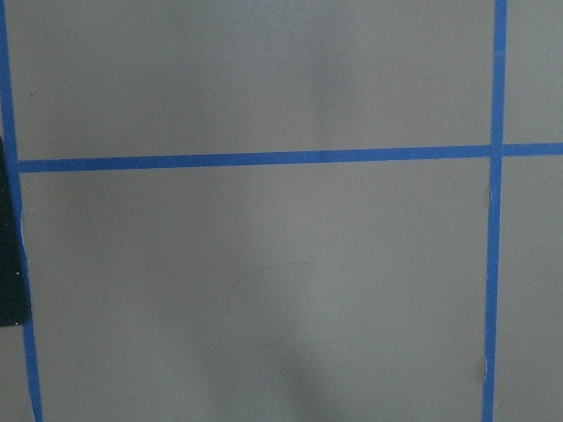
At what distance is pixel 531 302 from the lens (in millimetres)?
357

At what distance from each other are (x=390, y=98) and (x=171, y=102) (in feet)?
0.58

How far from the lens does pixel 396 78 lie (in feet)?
1.08

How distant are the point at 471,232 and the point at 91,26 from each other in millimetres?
354

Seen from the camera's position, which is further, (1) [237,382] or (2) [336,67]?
(1) [237,382]

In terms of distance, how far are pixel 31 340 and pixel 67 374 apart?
0.141 feet

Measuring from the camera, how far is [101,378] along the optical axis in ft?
1.17

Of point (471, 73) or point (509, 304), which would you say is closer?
point (471, 73)

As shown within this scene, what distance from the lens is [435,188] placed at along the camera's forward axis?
34.3 cm

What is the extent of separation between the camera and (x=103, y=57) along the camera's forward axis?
32.3cm

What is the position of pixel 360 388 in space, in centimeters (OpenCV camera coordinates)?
(7.0, 16.0, 36.4)

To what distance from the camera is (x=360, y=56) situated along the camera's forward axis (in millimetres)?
328

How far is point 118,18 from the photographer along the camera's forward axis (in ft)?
1.05

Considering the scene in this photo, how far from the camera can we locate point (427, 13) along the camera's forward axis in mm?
324

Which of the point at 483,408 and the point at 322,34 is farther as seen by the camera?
the point at 483,408

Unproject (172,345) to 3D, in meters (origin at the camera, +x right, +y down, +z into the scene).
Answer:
(-0.095, 0.118, 0.354)

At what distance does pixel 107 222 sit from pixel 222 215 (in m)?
0.10

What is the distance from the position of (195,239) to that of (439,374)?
0.814 feet

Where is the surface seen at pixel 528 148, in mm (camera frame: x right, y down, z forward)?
(207, -52, 340)

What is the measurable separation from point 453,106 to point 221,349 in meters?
0.28

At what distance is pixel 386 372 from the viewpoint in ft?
1.19
